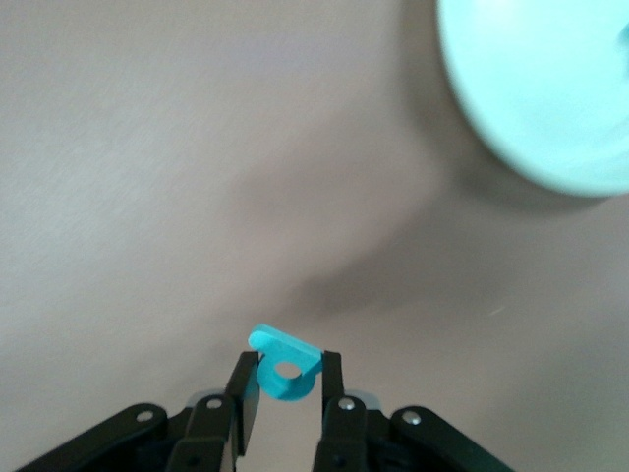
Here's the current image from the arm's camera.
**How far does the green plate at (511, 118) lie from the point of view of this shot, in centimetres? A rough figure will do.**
21

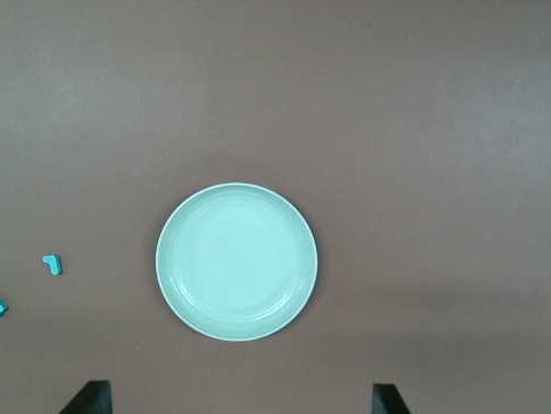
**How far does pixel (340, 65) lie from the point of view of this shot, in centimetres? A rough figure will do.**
55

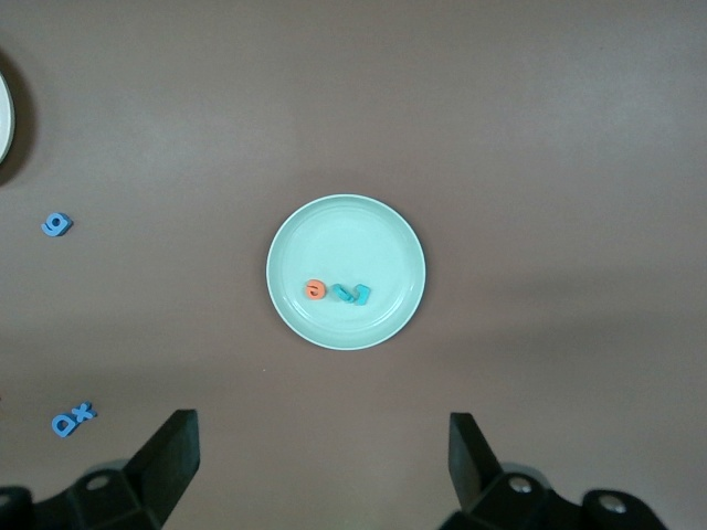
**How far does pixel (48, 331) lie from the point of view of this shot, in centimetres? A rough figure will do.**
58

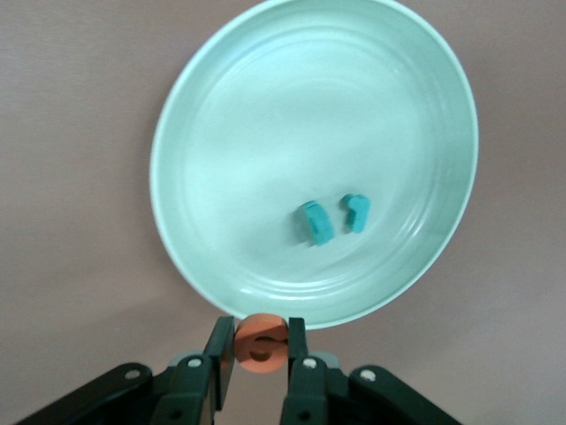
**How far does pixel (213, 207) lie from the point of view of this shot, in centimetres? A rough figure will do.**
20

